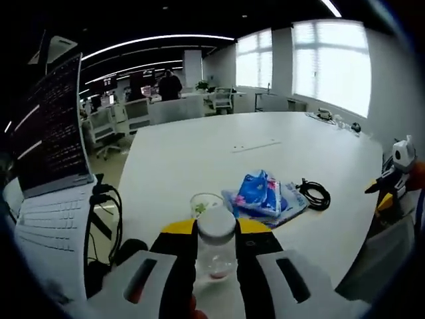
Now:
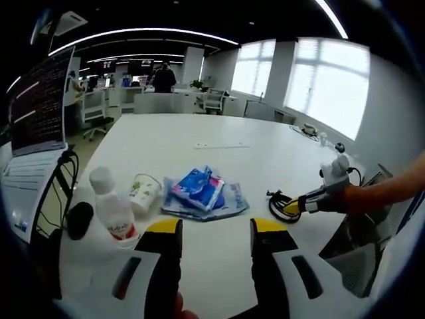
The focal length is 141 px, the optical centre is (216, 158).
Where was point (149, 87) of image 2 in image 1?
[154, 96]
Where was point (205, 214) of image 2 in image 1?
[275, 219]
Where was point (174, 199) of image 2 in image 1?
[240, 211]
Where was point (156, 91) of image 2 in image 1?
[163, 99]
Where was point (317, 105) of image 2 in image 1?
[325, 88]
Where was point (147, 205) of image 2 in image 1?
hidden
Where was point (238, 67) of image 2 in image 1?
[239, 62]
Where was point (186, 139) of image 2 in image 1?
[220, 144]
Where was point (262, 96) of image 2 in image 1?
[269, 87]
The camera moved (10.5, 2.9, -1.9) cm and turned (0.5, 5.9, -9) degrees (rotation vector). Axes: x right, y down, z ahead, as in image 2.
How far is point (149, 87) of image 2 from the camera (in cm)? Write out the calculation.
Match in image 1: (154, 96)
Lens distortion: too large to triangulate
Depth by eye ≈ 271.5 cm
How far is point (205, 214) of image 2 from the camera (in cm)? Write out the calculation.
Match in image 1: (275, 219)
Lens distortion: too large to triangulate
Depth by eye ≈ 29.9 cm
